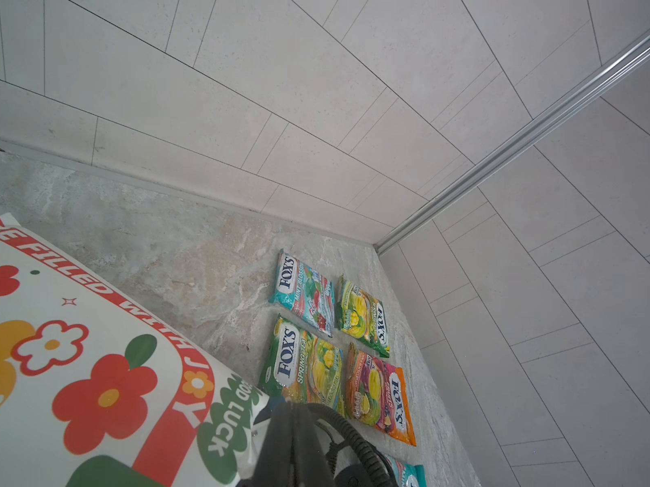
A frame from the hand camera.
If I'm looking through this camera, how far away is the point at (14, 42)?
Maybe 27.7cm.
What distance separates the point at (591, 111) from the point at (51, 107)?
About 97.9cm apart.
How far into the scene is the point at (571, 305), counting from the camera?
That's 63.2cm.
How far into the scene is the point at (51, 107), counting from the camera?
33.3cm or so.
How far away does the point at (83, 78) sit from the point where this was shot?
It's about 32.7cm away.
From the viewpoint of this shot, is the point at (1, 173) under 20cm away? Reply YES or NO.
NO.
